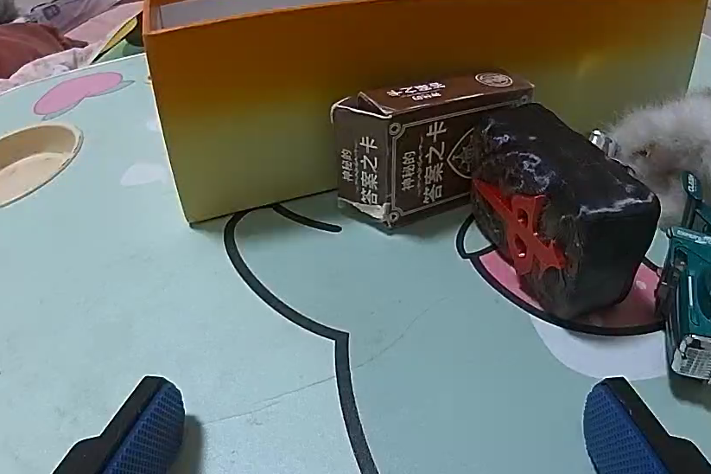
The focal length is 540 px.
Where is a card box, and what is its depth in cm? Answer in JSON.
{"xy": [428, 153], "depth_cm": 15.4}
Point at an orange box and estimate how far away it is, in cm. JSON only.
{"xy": [419, 67], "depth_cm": 16.3}
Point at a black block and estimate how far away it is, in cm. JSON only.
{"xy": [566, 222], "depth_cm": 12.2}
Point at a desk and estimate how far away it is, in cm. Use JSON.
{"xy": [82, 335], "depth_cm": 13.3}
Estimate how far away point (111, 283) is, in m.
0.148
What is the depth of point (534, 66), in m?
0.179
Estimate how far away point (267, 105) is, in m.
0.155
